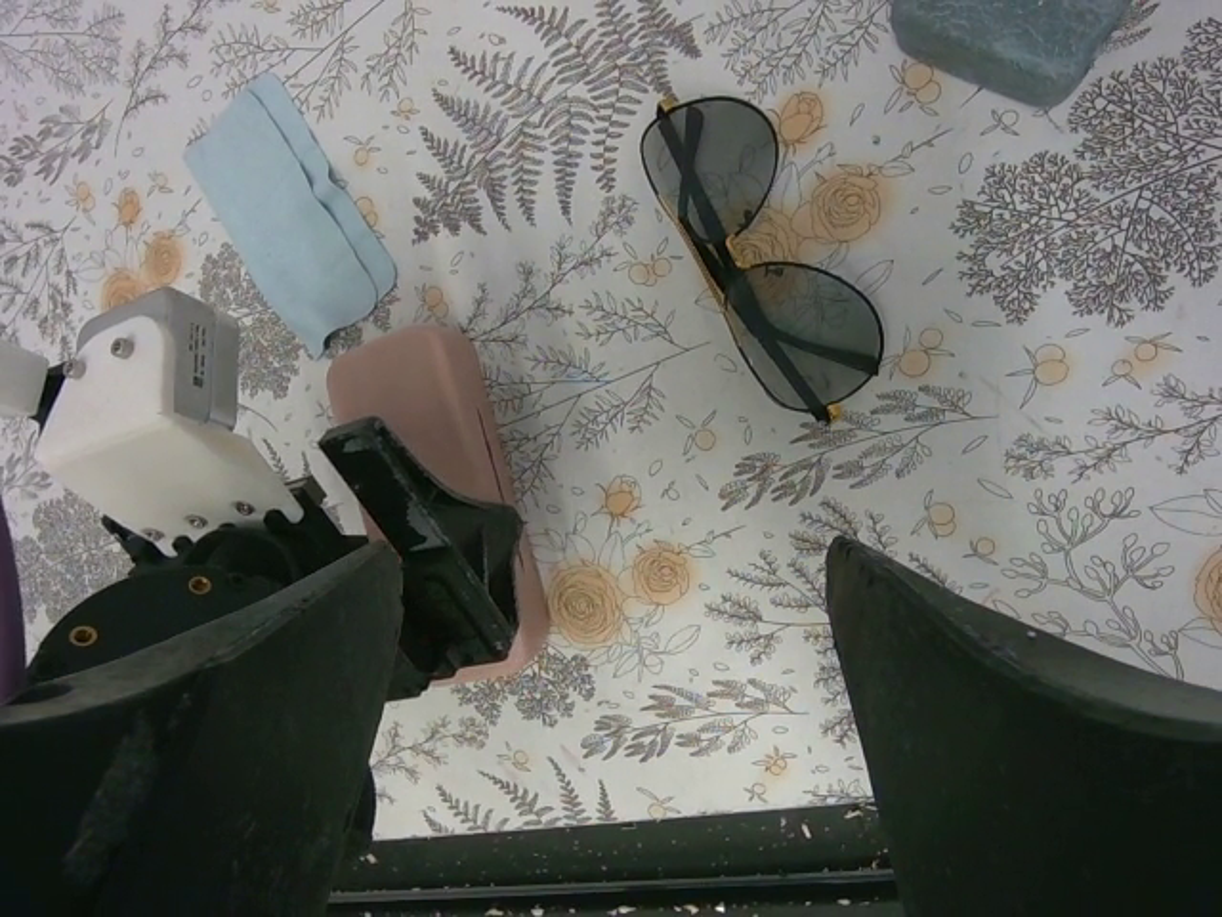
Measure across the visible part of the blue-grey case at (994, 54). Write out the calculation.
True size: about 6.3 cm
Opposite edges: (907, 54), (1098, 54)
Apparent size = 1098 - 907 = 191 px
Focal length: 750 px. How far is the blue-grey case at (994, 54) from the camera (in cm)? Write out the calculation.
Distance = focal length * true size / apparent size = 750 * 6.3 / 191 = 24.7 cm
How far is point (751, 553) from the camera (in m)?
0.32
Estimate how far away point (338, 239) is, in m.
0.38
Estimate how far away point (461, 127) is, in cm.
34.6
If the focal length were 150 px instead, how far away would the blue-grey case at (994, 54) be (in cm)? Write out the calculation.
Distance = focal length * true size / apparent size = 150 * 6.3 / 191 = 4.9 cm
